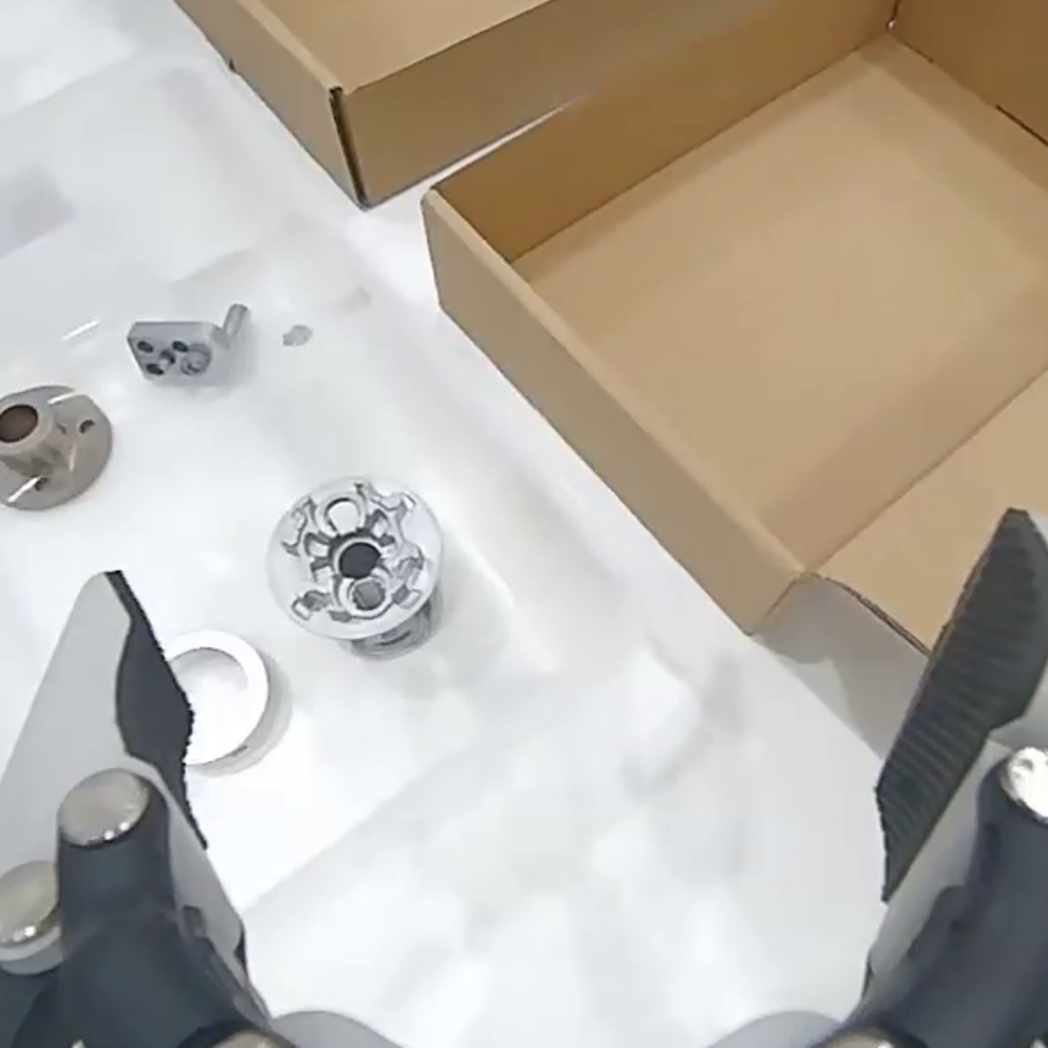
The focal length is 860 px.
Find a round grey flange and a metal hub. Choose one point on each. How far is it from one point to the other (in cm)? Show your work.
Round grey flange: pixel (39, 445), depth: about 32.2 cm
Metal hub: pixel (359, 546), depth: about 31.4 cm
Offset in the image plane: about 13.3 cm
Depth offset = 32.2 - 31.4 = 0.8 cm
Straight-line distance = sqrt(offset in the image plane^2 + depth offset^2) = sqrt(13.3^2 + 0.8^2) = 13.3 cm
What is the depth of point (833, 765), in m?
0.302
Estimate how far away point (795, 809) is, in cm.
29.5
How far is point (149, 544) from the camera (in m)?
0.325
